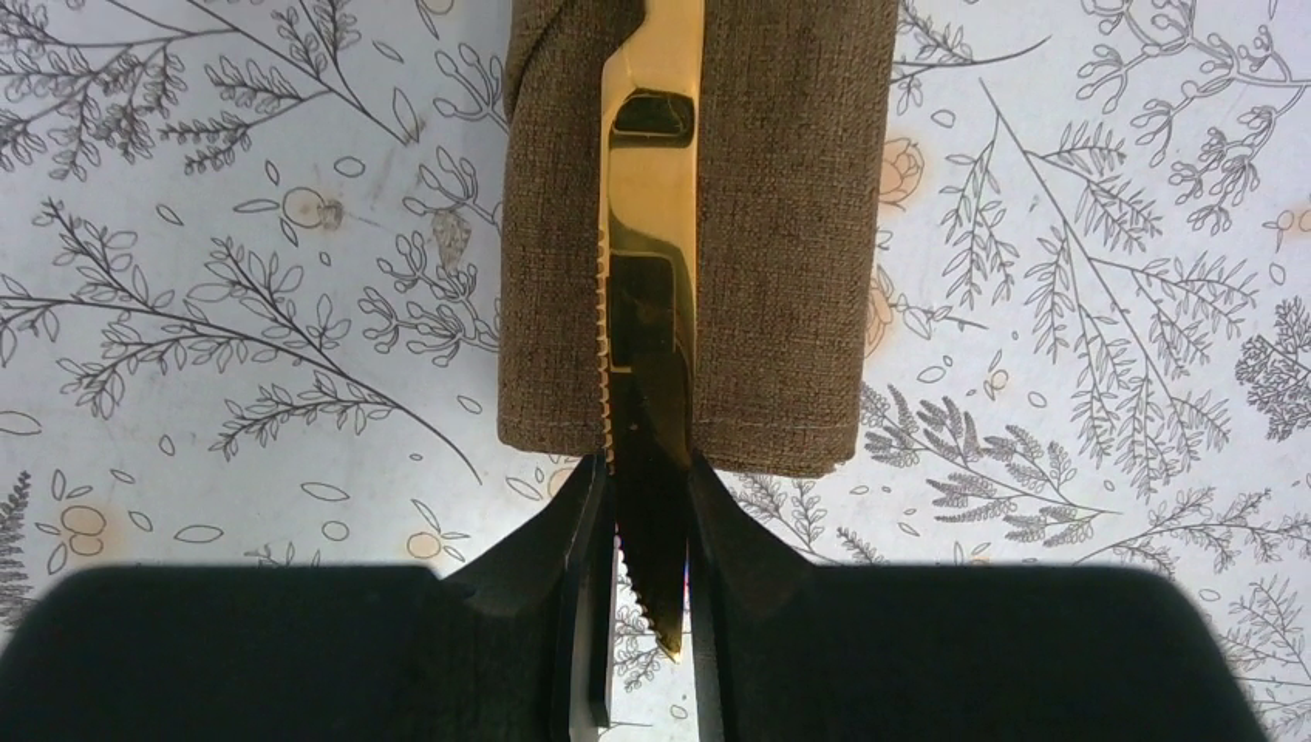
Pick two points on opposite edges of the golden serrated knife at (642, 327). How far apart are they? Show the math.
Real span ≈ 1.7 cm
Edges: (600, 326), (694, 329)
Span in the image = √((694 - 600)² + (329 - 326)²) = 94 px
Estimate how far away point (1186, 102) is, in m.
0.186
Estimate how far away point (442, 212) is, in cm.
15.5
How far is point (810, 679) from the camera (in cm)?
3.5
